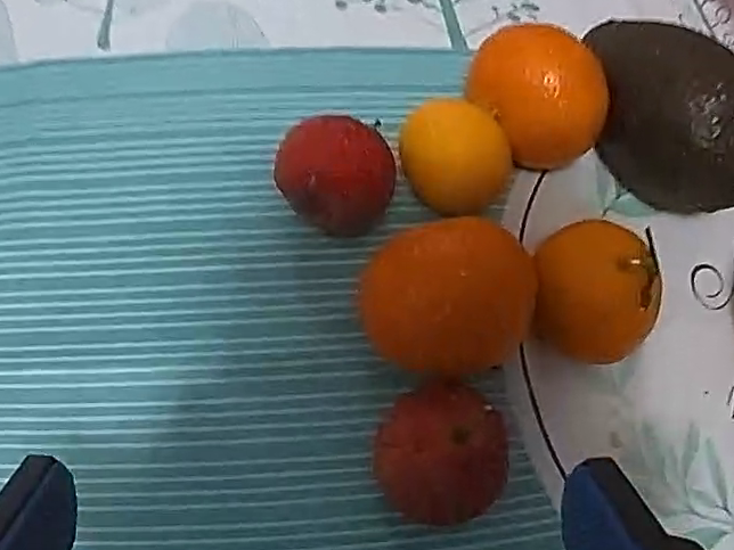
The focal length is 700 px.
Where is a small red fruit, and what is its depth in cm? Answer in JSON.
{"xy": [336, 169], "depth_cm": 18.0}
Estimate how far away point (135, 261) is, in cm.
19.8
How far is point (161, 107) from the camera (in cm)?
22.0
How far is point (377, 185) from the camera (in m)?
0.184
